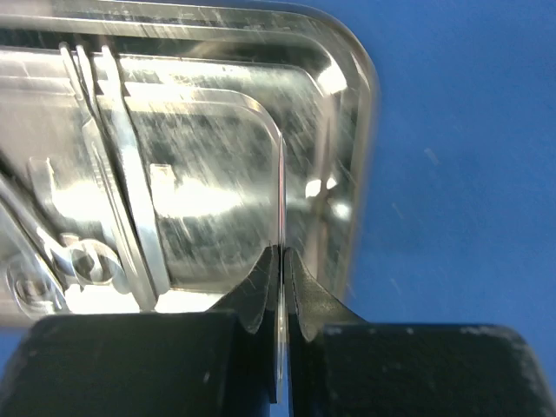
depth from camera for the spot at 505,79
Answer:
about 14.7 cm
Looking at this photo, is the spot at 494,306 or the spot at 471,164 farther from where the picture was taken?
Answer:
the spot at 494,306
The spot at 155,280 is how far from the camera?
Answer:
about 18.6 cm
Is distance camera to the tray at 360,131 smaller than 30 cm?
Answer:
yes
So how far away from us is the thin flat silver instrument at 281,201 in this picture?
Answer:
about 16.8 cm
If I'm looking through this camera, how far away is the spot at 526,372?
Answer:
about 3.1 cm
Need depth of the spot at 419,105 from the camera.
Answer:
about 15.2 cm
